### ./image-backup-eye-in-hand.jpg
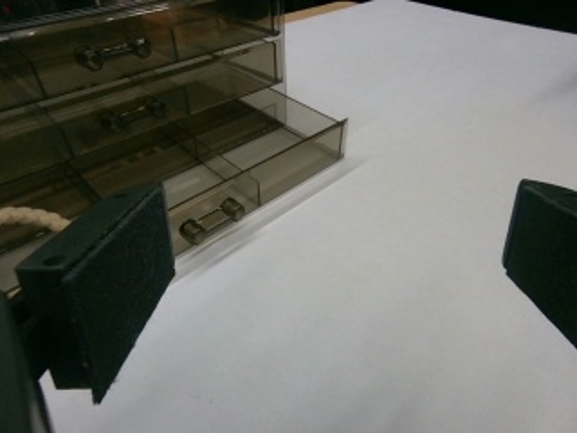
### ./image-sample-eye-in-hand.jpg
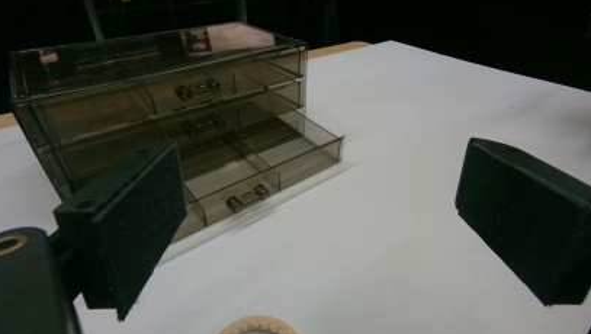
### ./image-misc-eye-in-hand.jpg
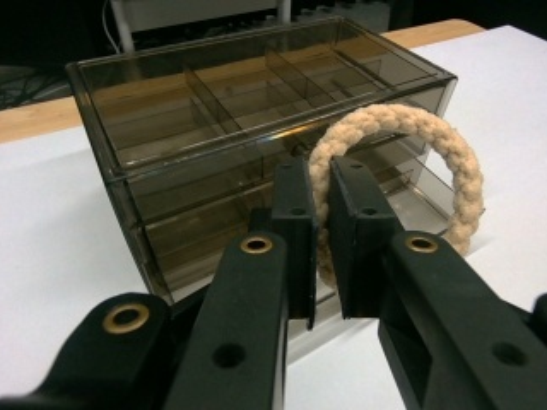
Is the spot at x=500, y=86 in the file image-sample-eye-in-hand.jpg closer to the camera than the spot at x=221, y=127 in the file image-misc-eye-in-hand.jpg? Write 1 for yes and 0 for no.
0
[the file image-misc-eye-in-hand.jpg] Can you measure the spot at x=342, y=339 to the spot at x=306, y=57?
0.239 metres
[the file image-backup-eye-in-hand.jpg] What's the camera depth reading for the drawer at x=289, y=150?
0.232 metres
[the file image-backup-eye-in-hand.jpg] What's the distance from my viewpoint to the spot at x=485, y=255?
0.205 metres
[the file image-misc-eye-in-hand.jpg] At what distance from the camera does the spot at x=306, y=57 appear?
0.331 metres
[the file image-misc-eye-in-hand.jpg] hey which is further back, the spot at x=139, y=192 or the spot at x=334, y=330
the spot at x=334, y=330
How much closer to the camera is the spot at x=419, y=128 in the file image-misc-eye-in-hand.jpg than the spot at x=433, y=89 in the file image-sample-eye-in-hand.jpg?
0.391 metres
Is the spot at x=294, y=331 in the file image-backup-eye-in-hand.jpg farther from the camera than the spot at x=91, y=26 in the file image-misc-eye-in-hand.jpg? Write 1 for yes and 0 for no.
0
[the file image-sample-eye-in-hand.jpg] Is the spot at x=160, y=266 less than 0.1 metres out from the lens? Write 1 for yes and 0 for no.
0
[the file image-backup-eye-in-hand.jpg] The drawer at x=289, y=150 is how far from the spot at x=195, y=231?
0.073 metres
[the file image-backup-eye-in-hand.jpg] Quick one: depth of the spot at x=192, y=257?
0.214 metres
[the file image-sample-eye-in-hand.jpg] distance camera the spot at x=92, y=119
0.225 metres
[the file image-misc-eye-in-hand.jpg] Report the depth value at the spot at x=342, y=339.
0.231 metres
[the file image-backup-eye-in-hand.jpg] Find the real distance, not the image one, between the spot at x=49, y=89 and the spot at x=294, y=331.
0.164 metres
